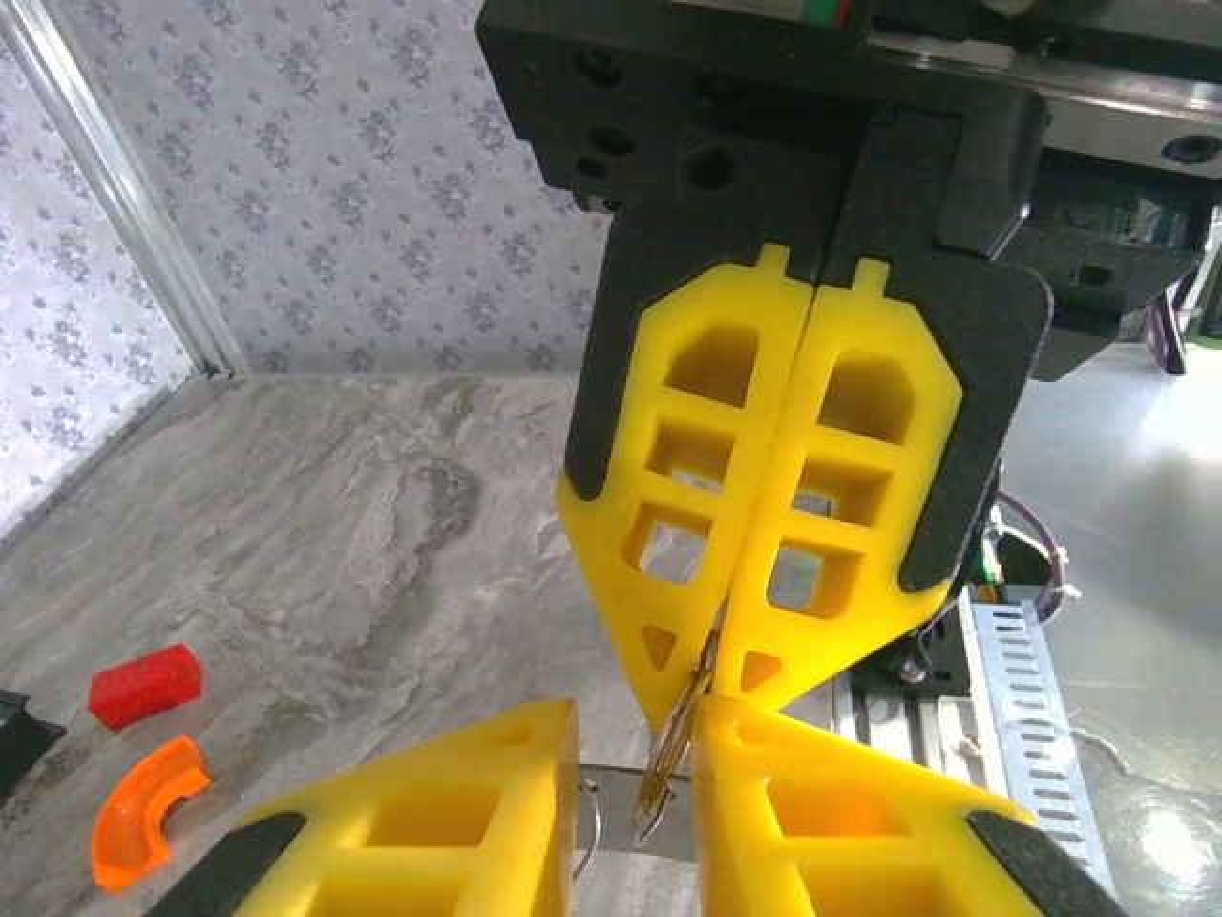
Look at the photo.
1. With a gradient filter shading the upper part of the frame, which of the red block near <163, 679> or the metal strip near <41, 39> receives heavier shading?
the metal strip
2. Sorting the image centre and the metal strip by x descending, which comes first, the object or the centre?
the centre
